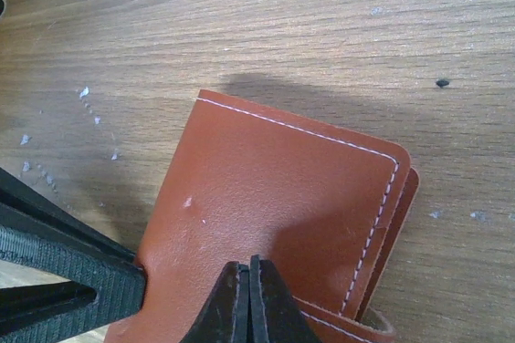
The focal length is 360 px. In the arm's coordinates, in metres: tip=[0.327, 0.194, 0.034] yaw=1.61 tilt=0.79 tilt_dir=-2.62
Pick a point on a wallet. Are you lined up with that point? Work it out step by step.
Wallet: pixel (274, 185)
Where the gripper would land if lowered vertically: (280, 274)
Error right in the picture ≈ 0.006 m
Error up in the picture ≈ 0.027 m
Picture right, in the arm's axes = (cos(yaw), sin(yaw)) = (cos(1.61), sin(1.61)) = (-0.039, 0.999)
Picture up, in the arm's axes = (-sin(yaw), cos(yaw)) = (-0.999, -0.039)
Move = error right × picture right + error up × picture up = 0.006 × (-0.039, 0.999) + 0.027 × (-0.999, -0.039) = (-0.027, 0.005) m
Goal = tip + move = (0.327, 0.194) + (-0.027, 0.005) = (0.300, 0.199) m
Length of the move = √((-0.027)² + 0.005²) = 0.027 m
Lined up (within 0.02 m)? 0.027 ≥ 0.02, so no
